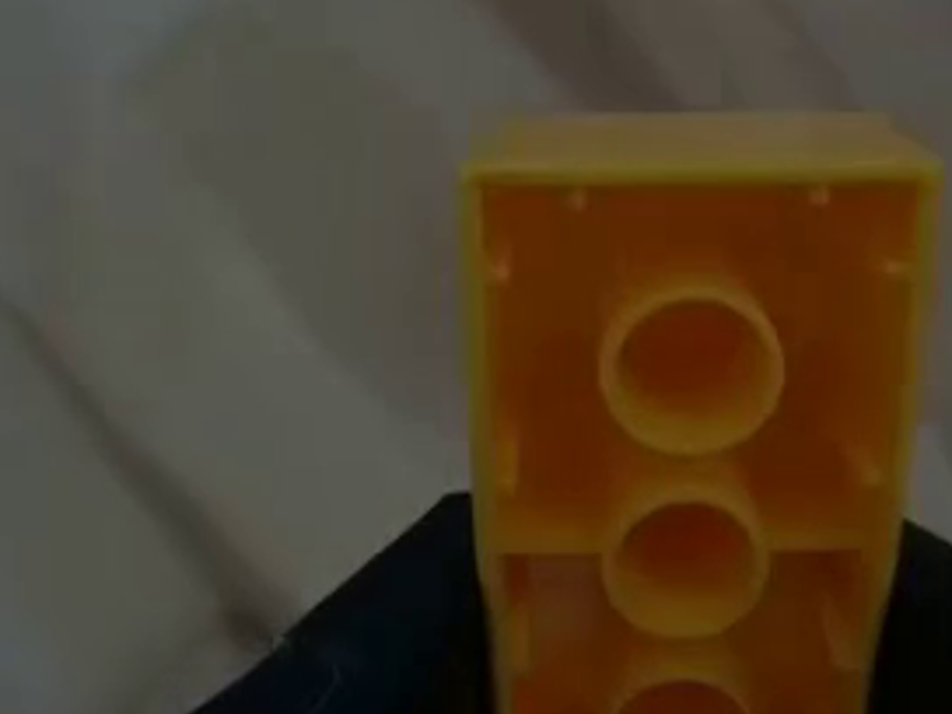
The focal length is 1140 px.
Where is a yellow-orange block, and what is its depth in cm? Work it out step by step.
Pixel: (698, 243)
Edges: (477, 507), (901, 507)
Span in the image = 901 − 477 = 424 px
True span ≈ 3.2 cm
Distance = focal length × true span / span in the image = 1140 × 3.2 / 424 = 8.6 cm
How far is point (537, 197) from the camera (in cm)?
8.0
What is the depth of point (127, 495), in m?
0.25
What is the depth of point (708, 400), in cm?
8.5
